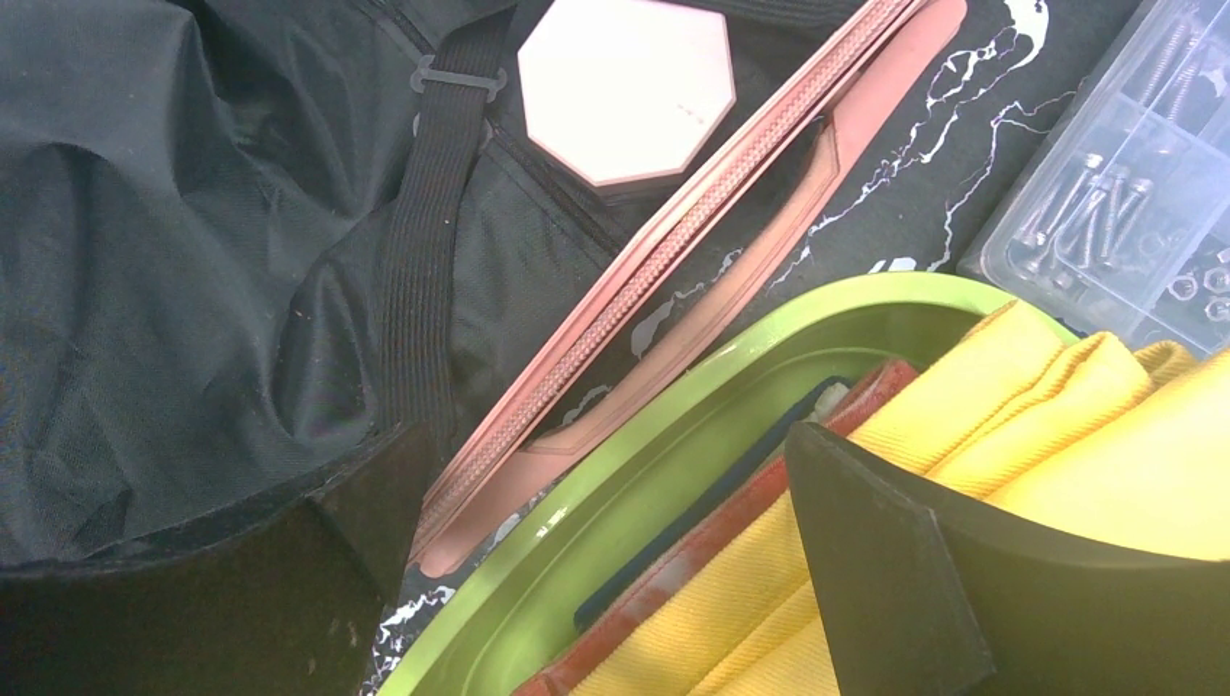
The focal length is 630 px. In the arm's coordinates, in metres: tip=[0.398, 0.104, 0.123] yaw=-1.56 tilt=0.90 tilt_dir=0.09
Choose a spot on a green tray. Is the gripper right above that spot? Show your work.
Green tray: pixel (882, 315)
Spot straight below the gripper: (617, 425)
Gap right in the picture ≈ 0.076 m
Gap up in the picture ≈ 0.030 m
Picture right, in the arm's axes = (cos(yaw), sin(yaw)) = (cos(-1.56), sin(-1.56)) = (0.011, -1.000)
Picture up, in the arm's axes = (-sin(yaw), cos(yaw)) = (1.000, 0.011)
Move = gap right * picture right + gap up * picture up = 0.076 * (0.011, -1.000) + 0.030 * (1.000, 0.011) = (0.031, -0.076) m
Target = tip + move = (0.398, 0.104) + (0.031, -0.076) = (0.429, 0.028) m
Distance to move = sqrt(0.031^2 + (-0.076)^2) = 0.082 m
Lined up (within 0.02 m)? 0.082 >= 0.02, so no
